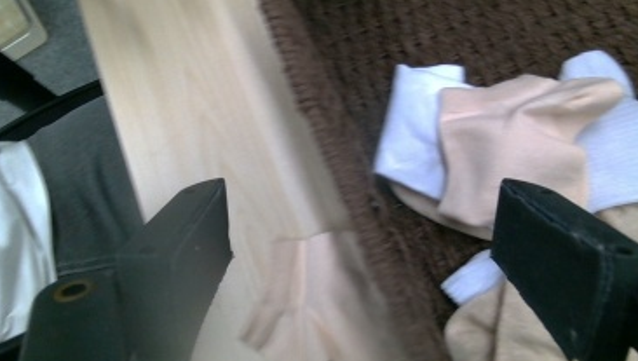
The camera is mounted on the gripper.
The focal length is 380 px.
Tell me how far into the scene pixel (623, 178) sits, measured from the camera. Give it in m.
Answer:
0.201
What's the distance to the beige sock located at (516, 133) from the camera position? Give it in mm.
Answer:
205
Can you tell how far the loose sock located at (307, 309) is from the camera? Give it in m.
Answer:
0.250
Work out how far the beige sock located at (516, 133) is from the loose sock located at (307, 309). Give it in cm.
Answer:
16.7
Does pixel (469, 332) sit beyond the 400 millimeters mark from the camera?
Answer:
no
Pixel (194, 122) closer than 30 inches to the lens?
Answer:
yes
